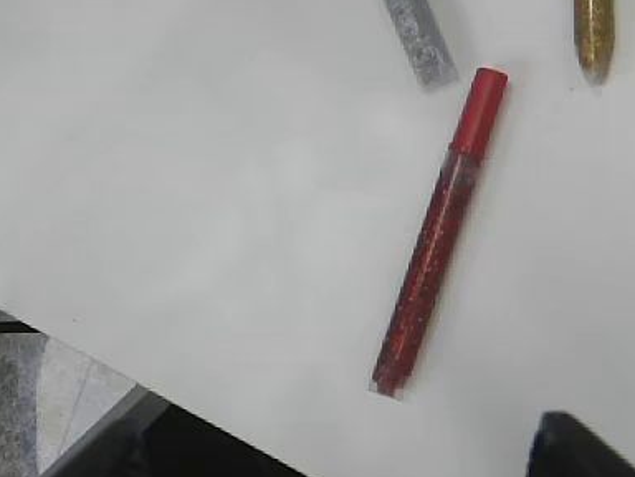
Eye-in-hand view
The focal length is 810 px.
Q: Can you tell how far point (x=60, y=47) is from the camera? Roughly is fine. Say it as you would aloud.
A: thirty-eight centimetres
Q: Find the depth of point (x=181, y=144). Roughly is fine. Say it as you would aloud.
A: thirty-six centimetres
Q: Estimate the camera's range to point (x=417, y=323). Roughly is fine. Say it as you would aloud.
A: thirty-one centimetres
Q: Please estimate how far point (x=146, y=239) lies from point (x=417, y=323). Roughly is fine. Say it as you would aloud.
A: thirteen centimetres
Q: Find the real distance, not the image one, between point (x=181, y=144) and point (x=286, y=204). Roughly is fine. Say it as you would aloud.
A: six centimetres
